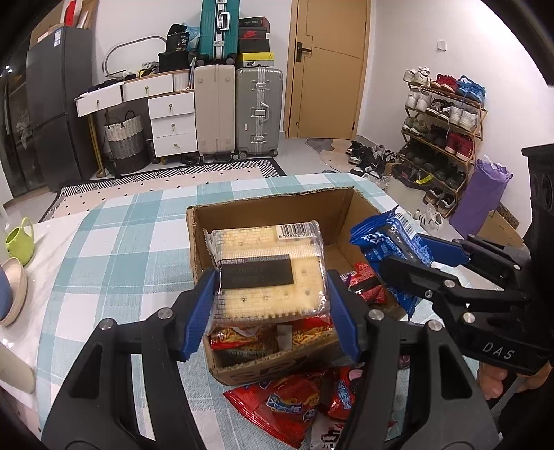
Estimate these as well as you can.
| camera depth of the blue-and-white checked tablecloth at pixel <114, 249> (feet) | 1.1 |
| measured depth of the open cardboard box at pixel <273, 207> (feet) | 0.9 |
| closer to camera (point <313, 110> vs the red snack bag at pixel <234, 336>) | red snack bag at pixel <234, 336> |
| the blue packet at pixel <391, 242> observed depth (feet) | 0.5 |
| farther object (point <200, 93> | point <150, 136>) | point <150, 136> |
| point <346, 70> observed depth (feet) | 8.1 |
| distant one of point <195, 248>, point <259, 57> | point <259, 57> |
